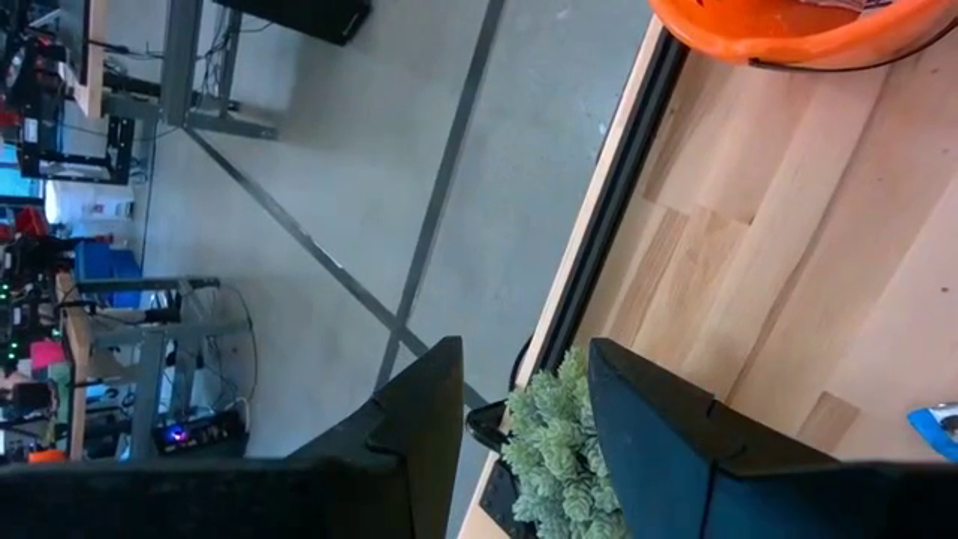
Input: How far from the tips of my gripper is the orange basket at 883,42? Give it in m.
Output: Approximately 0.224 m.
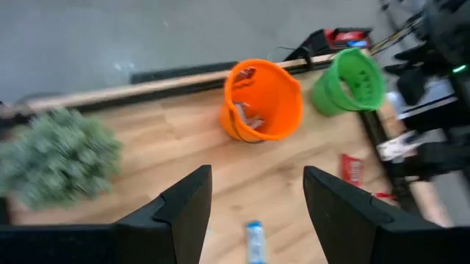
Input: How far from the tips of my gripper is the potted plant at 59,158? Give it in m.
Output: Approximately 0.312 m.
